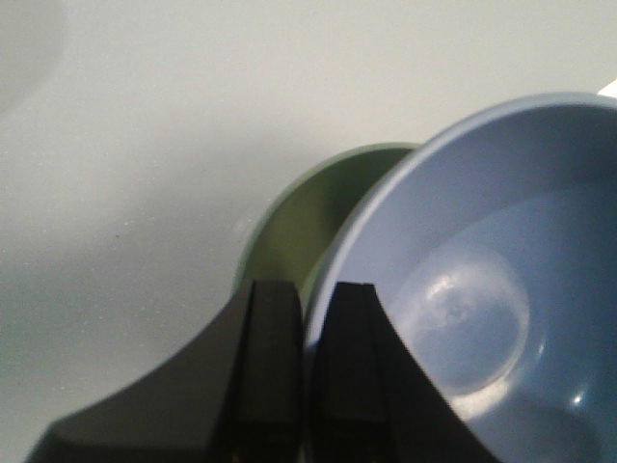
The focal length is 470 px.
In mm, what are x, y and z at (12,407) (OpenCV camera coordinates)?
(-123, 81, 196)

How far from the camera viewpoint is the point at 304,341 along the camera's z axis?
0.318 ft

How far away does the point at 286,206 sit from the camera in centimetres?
16.4

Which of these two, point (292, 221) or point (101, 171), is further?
point (101, 171)

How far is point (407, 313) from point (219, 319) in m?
0.082

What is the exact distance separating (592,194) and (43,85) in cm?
21.6

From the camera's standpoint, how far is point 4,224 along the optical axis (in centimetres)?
19.9

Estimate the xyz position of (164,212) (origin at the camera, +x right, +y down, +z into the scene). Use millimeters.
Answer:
(-65, 1, 213)

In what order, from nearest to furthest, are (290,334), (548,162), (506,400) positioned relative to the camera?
1. (290,334)
2. (548,162)
3. (506,400)

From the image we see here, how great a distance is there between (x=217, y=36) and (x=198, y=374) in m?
0.185

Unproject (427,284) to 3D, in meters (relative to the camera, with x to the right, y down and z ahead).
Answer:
(0.039, 0.025, 0.158)

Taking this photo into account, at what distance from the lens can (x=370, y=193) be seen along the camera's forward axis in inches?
4.52

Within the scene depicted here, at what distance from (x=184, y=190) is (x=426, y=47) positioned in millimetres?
144

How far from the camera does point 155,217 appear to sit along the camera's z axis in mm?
212

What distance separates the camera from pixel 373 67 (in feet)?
0.788

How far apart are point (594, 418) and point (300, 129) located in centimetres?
16.3

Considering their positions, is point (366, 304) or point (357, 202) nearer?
point (366, 304)

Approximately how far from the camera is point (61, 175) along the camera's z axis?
0.673 feet

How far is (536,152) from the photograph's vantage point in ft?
0.443

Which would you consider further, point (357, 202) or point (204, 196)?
point (204, 196)

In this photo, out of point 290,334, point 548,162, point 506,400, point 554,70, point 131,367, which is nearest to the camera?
point 290,334

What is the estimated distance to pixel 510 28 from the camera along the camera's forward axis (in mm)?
260
